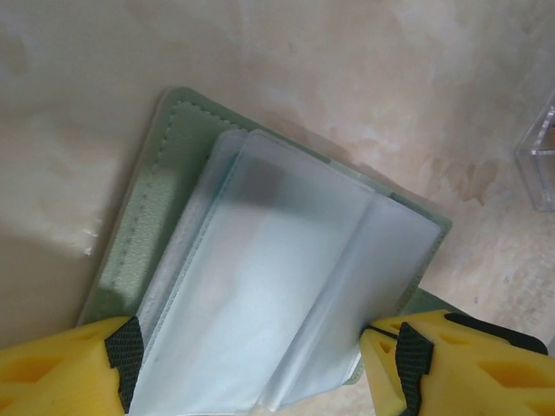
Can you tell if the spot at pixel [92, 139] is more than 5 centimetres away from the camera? yes
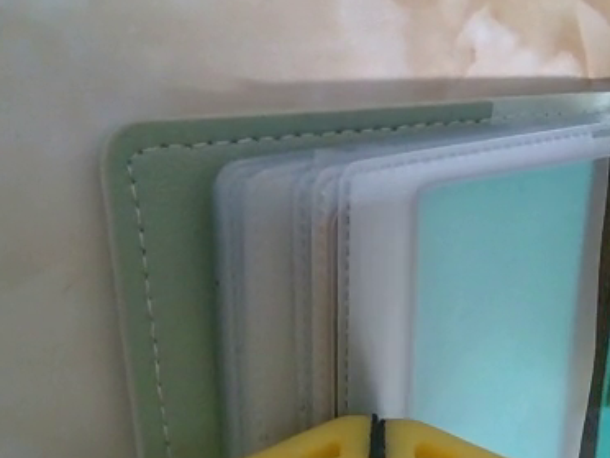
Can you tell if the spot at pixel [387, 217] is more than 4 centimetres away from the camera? yes
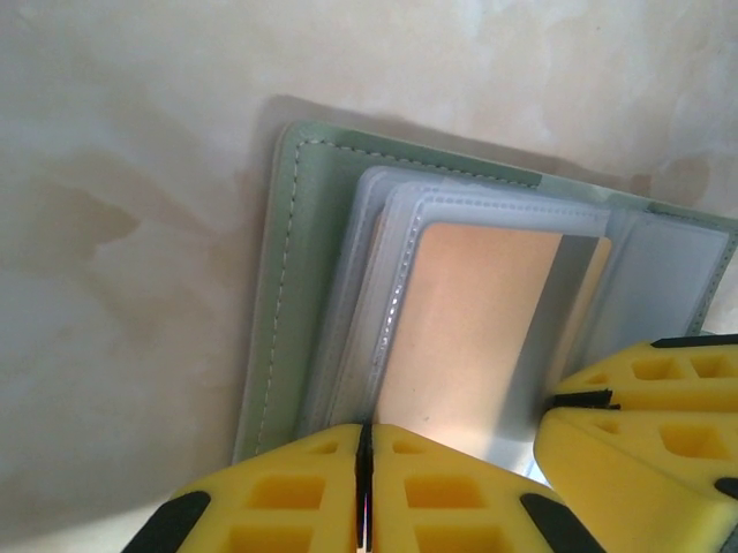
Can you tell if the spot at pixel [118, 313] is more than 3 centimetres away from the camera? yes
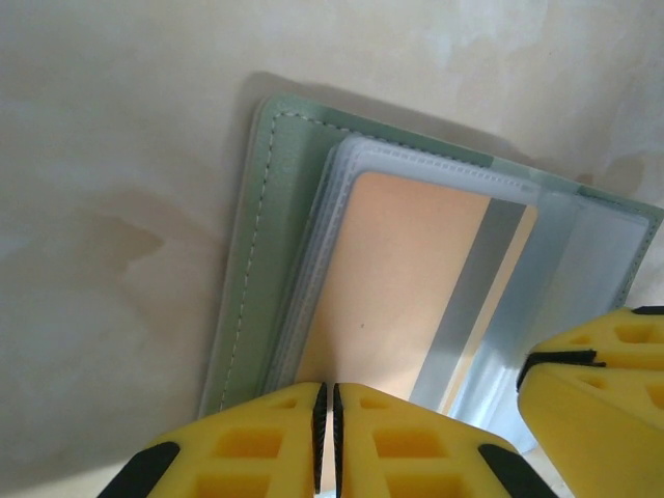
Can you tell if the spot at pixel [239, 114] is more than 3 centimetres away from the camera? yes
